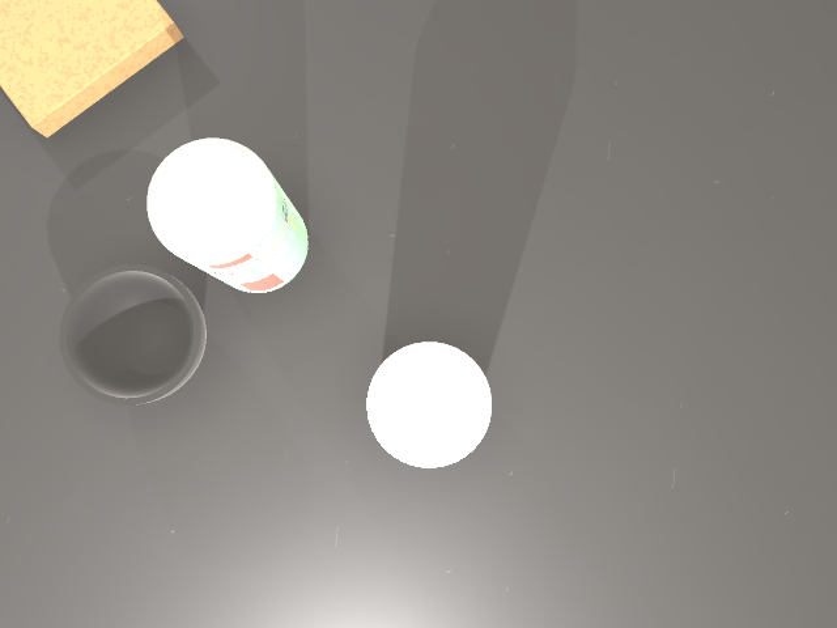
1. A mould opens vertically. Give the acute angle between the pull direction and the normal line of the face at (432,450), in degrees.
59 deg
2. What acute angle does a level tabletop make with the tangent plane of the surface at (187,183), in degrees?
0 deg
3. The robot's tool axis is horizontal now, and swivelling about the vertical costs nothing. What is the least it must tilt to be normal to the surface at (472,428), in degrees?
31 deg
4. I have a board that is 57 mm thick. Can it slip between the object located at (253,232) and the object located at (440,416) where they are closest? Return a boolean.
True
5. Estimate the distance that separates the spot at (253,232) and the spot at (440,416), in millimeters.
134 mm
